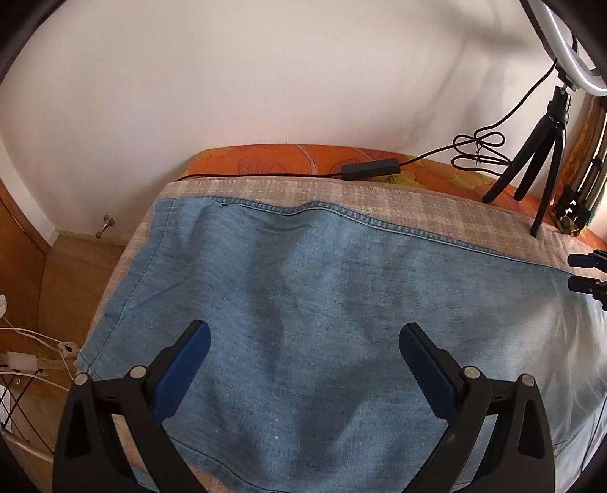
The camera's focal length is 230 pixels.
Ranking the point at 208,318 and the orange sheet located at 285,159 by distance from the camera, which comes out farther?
the orange sheet located at 285,159
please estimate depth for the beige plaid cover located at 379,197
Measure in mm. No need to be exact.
230mm
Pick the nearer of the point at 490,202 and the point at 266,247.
the point at 266,247
